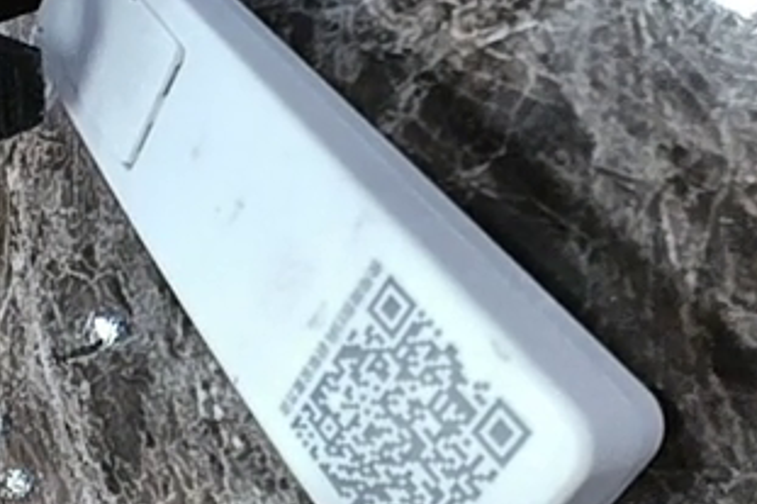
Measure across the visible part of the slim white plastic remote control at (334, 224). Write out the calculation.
True size ~ 3.7 cm
Endpoints: (212, 347), (403, 155)
Apparent size = sqrt((403 - 212)**2 + (347 - 155)**2) = 271 px
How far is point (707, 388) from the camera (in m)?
0.09
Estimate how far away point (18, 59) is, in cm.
13.5
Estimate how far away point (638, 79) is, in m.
0.10
